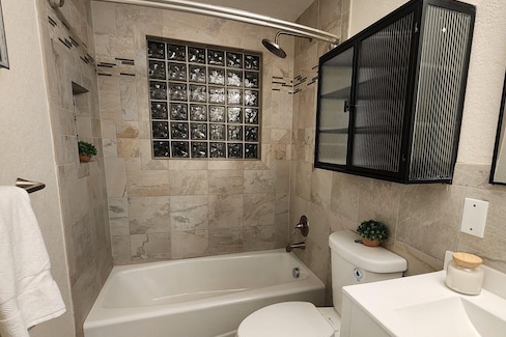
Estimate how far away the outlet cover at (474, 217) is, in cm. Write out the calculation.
Edge pixels: (477, 199), (471, 235)
True size ≈ 12.9 cm
Apparent size = √((477 - 471)² + (235 - 199)²) = 36 px
Focal length ≈ 270 px
Depth = focal length · true size / apparent size = 270 · 12.9 / 36 = 96.8 cm
